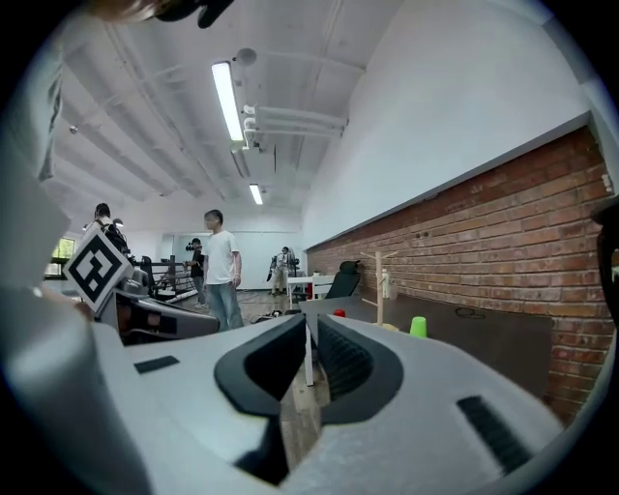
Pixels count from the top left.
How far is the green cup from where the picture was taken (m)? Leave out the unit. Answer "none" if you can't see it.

0.41

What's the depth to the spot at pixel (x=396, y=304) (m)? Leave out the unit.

0.84

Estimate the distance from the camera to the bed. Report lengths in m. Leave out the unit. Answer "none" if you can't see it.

none

